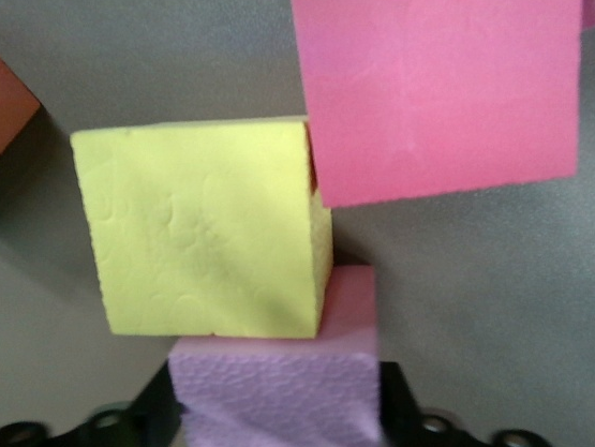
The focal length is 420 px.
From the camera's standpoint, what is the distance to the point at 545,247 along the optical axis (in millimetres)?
155

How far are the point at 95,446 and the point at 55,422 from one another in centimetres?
15.2

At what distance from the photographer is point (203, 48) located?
154 mm

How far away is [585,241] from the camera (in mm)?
153

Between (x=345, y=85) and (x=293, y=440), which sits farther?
(x=293, y=440)

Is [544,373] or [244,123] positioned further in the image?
[544,373]

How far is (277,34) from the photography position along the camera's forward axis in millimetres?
149

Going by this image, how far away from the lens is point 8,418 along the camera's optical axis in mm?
220

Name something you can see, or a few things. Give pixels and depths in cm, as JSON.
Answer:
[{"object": "pink block", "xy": [279, 411], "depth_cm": 11.8}]

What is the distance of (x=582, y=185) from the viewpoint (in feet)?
0.484

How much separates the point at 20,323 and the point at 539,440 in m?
0.219

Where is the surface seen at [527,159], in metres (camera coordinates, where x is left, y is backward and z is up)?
(-0.053, -0.093, 0.015)

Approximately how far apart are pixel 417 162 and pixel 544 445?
0.250ft

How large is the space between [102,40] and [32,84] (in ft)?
0.117

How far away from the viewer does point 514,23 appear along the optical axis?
8.6 cm

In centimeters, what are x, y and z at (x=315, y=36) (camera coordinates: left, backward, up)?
(-0.4, -9.3, 4.1)

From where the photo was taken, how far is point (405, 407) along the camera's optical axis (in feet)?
0.393
